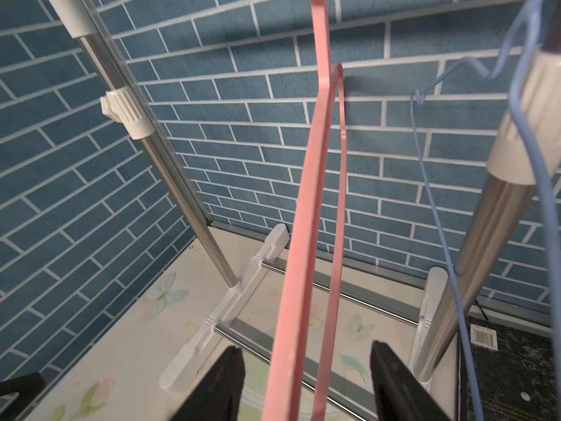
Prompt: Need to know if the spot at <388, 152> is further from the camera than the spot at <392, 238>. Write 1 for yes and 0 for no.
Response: 0

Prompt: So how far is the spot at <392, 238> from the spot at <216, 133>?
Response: 435 mm

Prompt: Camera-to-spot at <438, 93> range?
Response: 294 mm

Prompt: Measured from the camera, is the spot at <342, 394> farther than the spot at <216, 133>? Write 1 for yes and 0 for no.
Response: 0

